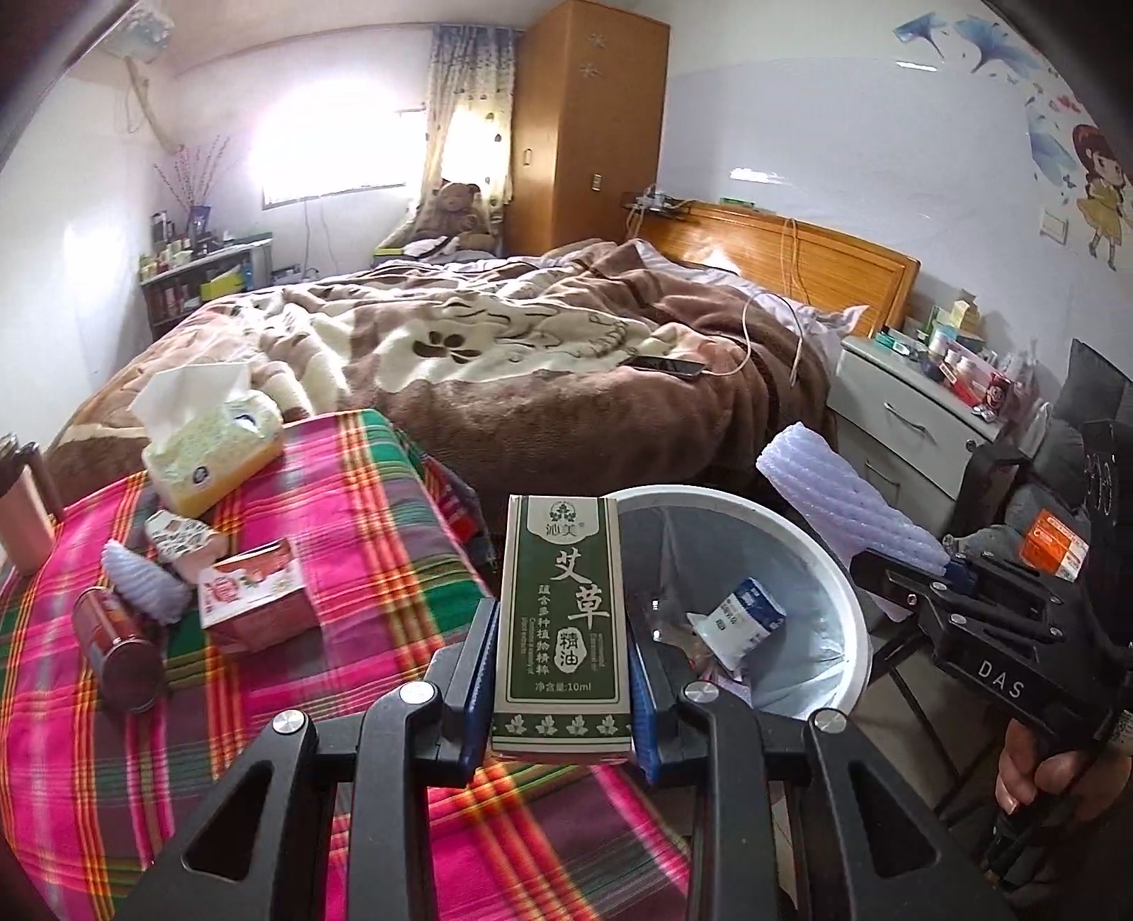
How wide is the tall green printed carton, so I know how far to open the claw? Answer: 3.0cm
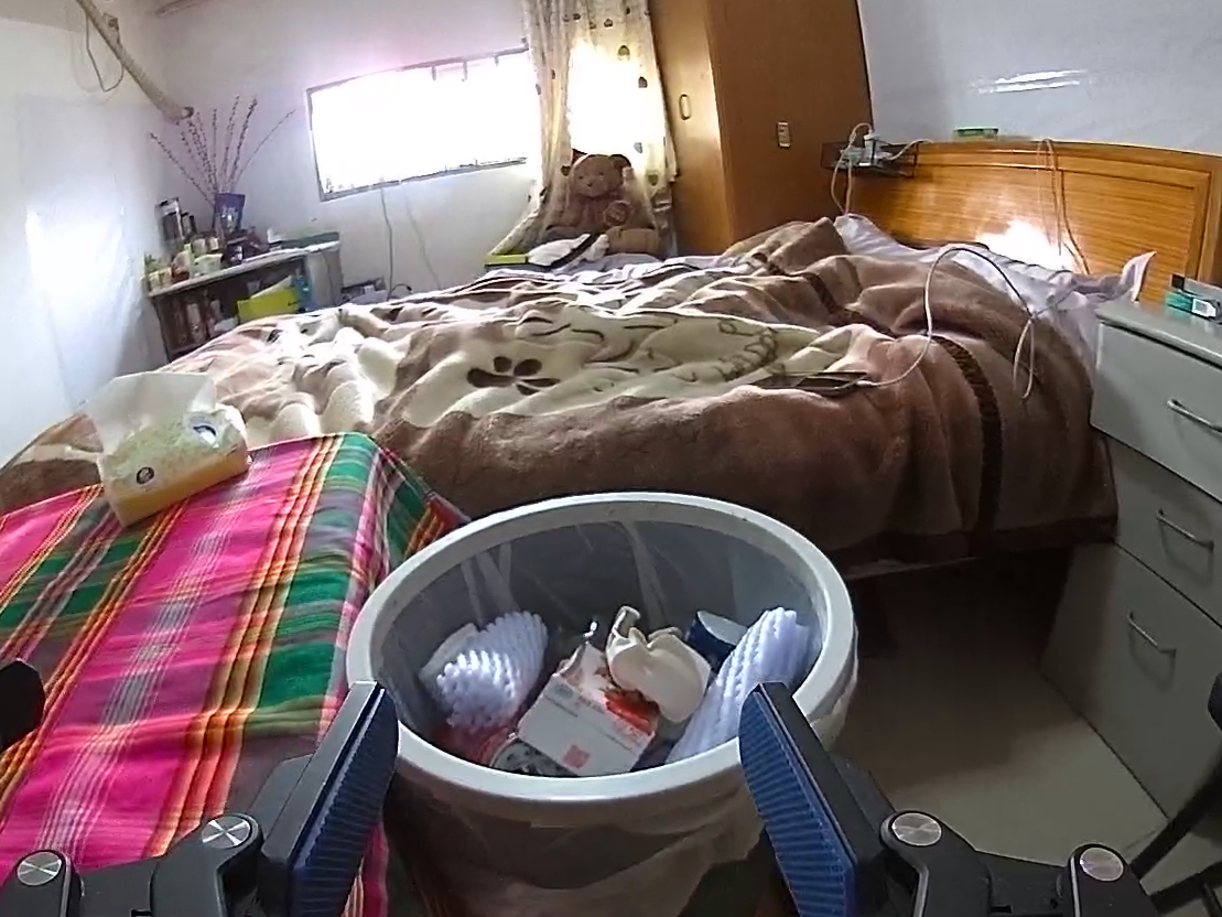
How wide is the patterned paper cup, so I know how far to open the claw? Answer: 3.4cm
